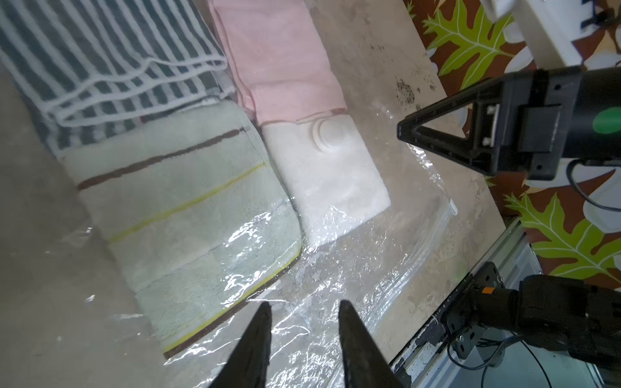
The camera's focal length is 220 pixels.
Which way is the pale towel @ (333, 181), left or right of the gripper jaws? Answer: right
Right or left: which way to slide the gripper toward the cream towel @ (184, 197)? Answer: left
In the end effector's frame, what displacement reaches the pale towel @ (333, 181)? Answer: right 0.035 m / down 0.038 m / forward 0.214 m
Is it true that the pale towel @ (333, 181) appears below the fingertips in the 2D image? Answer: no
